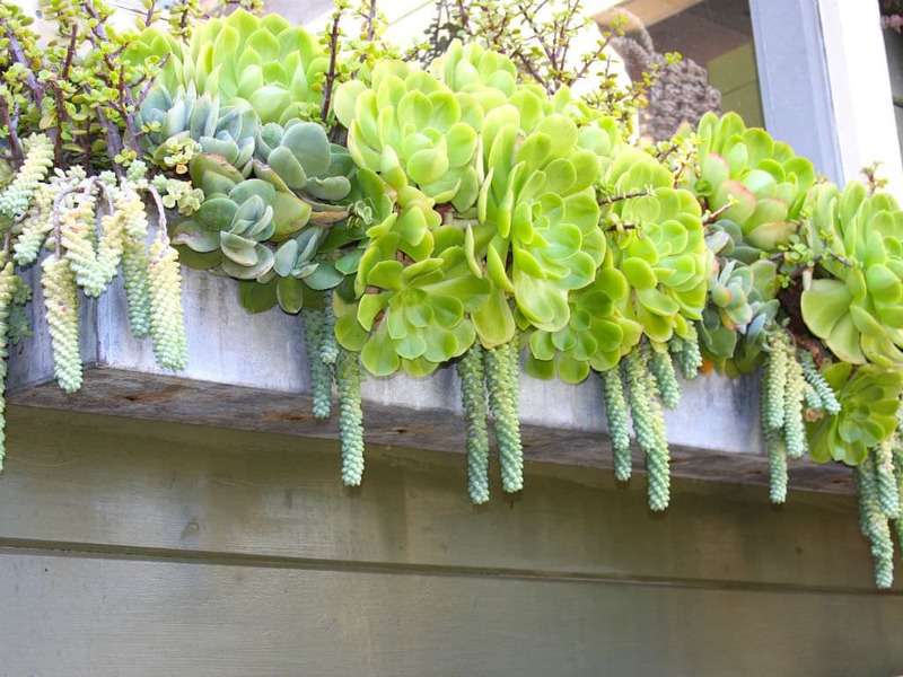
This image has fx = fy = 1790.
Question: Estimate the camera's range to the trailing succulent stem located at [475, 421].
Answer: 5.4 feet

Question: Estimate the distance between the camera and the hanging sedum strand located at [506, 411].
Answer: 5.3 feet

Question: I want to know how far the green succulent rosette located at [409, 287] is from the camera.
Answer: 5.1 feet

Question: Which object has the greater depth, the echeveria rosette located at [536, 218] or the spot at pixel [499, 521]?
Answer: the spot at pixel [499, 521]

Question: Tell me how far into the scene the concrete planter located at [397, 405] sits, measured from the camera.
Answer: 5.5 feet

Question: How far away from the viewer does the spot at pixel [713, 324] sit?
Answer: 6.0 feet

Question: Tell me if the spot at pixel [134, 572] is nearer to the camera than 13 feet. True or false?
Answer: true

